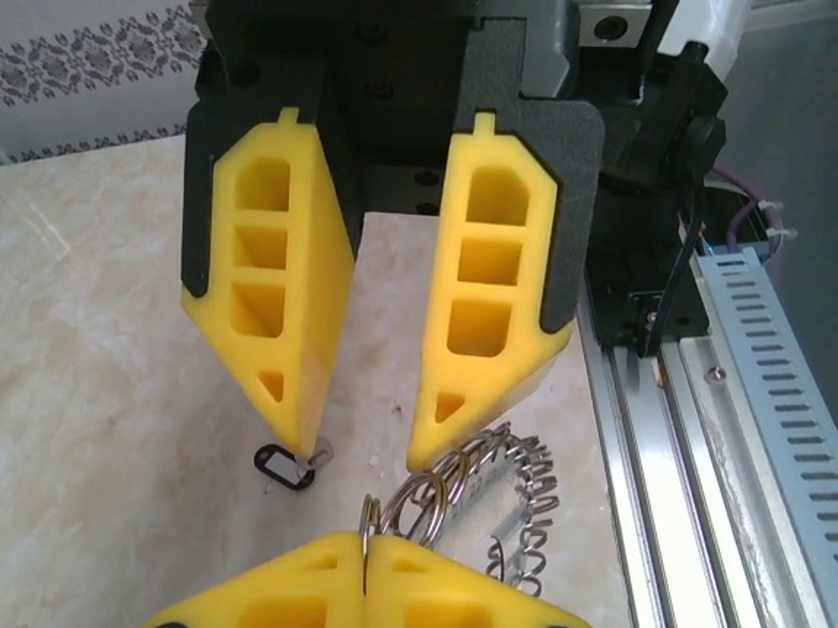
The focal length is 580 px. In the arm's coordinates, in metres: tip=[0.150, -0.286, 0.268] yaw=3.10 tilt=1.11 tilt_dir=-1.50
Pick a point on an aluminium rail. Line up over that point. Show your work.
Aluminium rail: at (721, 440)
Spot straight below the gripper: below the picture
Offset right in the picture ≈ 0.164 m
Offset up in the picture ≈ 0.137 m
Picture right, in the arm's axes = (cos(yaw), sin(yaw)) = (cos(3.10), sin(3.10)) = (-0.999, 0.042)
Picture up, in the arm's axes = (-sin(yaw), cos(yaw)) = (-0.042, -0.999)
Move = offset right * picture right + offset up * picture up = 0.164 * (-0.999, 0.042) + 0.137 * (-0.042, -0.999) = (-0.170, -0.130) m
Goal = tip + move = (0.150, -0.286) + (-0.170, -0.130) = (-0.020, -0.416) m
Distance to move = sqrt((-0.170)^2 + (-0.130)^2) = 0.214 m
Already lined up (within 0.02 m)? 0.214 >= 0.02, so no
